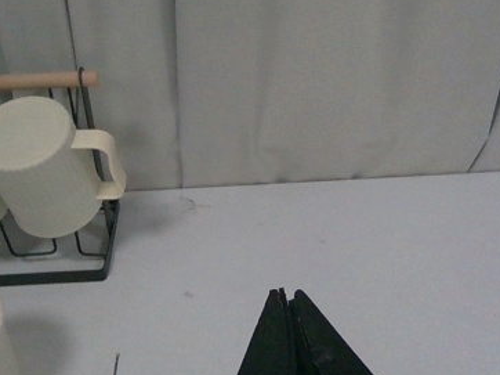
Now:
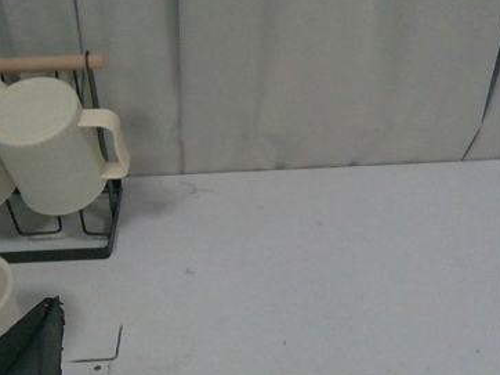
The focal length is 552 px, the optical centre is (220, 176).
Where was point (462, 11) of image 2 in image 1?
[469, 22]
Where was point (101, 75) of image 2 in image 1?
[96, 90]
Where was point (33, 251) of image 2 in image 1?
[28, 273]
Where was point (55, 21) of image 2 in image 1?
[48, 35]
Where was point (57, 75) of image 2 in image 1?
[50, 93]
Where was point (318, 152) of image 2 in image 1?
[320, 165]
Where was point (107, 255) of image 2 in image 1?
[103, 277]
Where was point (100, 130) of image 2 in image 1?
[94, 151]
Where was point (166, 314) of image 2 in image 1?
[164, 341]
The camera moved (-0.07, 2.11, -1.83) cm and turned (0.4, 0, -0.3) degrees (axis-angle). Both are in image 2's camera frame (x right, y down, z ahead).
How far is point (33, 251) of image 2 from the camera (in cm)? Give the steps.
Match in image 1: (28, 273)
Lens distortion: small
Corrected for the turn = (28, 273) rotated by (-0.4, 0, 0.3) degrees = (27, 276)
Parallax in y = 276 - 251 = 25 px
Pixels from centre = 276 - 176 = 100 px
Depth = (focal length * move down - pixels from centre * move ahead) / parallax = (552 * 2.11 - 100 * (-1.83)) / 25 = (1164.72 - (-183)) / 25 = 1347.72 / 25 = 53.9 cm
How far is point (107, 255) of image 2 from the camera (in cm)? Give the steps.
Match in image 1: (103, 277)
Lens distortion: small
Corrected for the turn = (103, 277) rotated by (-0.4, 0, 0.3) degrees = (102, 280)
Parallax in y = 280 - 255 = 25 px
Pixels from centre = 280 - 176 = 104 px
Depth = (focal length * move down - pixels from centre * move ahead) / parallax = (552 * 2.11 - 104 * (-1.83)) / 25 = (1164.72 - (-190.32)) / 25 = 1355.04 / 25 = 54.2 cm
